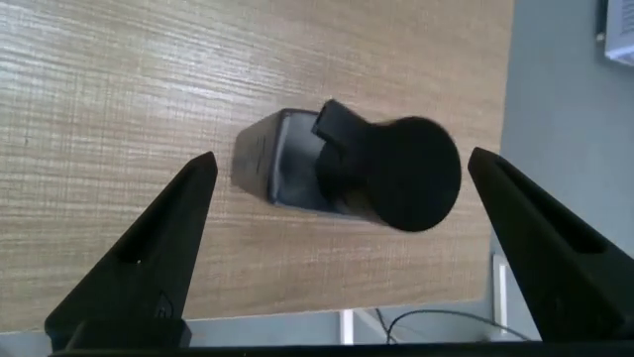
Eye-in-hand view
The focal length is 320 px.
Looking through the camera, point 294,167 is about 105 millimetres away.
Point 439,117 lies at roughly 255 millimetres from the camera.
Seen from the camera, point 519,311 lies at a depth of 1585 millimetres.
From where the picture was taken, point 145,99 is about 174 millimetres away.
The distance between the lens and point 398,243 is 243 millimetres.
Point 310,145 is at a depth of 106 millimetres.
